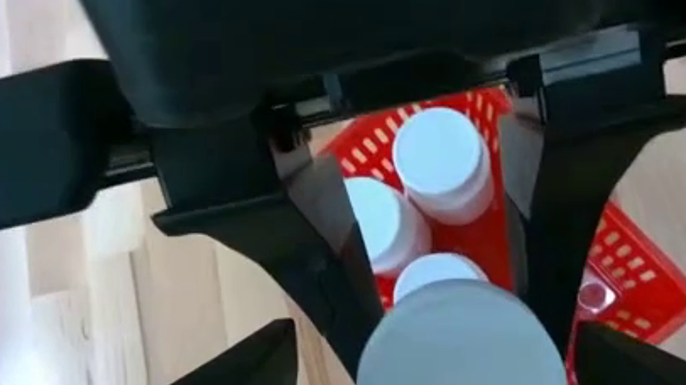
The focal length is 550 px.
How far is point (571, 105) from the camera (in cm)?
10.0
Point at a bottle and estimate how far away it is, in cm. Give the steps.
Position in the image: (441, 159)
Edge pixels: (404, 187), (485, 146)
Span in pixels = √((485 - 404)² + (187 - 146)²) = 91 px
Real span ≈ 3.6 cm
Distance from the camera = focal length × real span / span in pixels = 550 × 3.6 / 91 = 21.8 cm
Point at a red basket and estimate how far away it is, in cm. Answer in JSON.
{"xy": [656, 304], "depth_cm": 22.5}
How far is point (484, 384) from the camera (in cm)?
9.0
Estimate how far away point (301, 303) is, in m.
0.121
